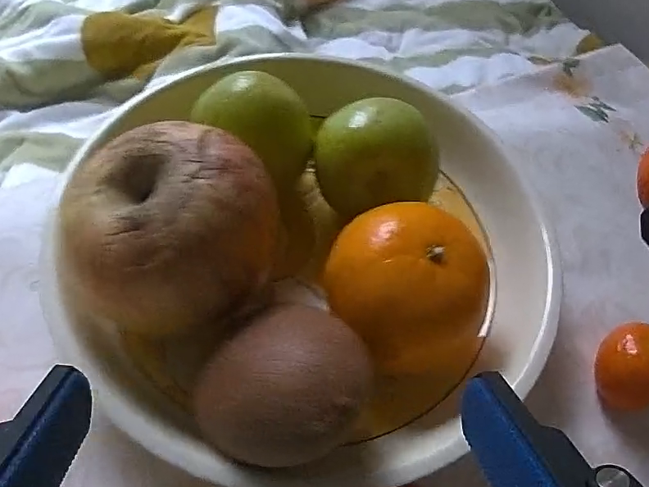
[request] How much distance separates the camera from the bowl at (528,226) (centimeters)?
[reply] about 19.2 centimeters
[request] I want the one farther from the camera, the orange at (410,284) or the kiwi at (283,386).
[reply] the orange
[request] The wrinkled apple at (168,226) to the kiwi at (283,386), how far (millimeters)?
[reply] about 53 millimeters
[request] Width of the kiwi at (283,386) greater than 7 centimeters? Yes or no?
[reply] no
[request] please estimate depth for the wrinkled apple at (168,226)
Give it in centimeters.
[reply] about 13.7 centimeters
